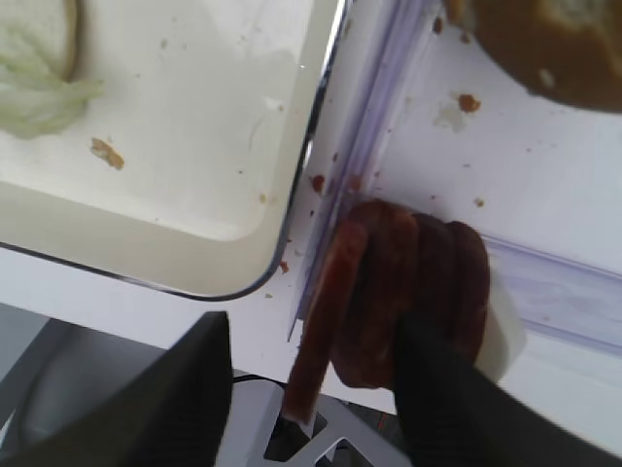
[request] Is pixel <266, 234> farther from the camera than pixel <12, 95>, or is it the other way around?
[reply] pixel <266, 234>
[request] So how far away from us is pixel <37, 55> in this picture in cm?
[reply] roughly 14 cm
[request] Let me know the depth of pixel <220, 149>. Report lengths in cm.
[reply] roughly 17 cm
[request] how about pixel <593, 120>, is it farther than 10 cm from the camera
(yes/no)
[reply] yes
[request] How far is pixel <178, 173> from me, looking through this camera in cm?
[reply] roughly 18 cm
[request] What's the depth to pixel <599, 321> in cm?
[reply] roughly 19 cm
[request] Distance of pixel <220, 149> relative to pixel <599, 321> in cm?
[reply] roughly 16 cm
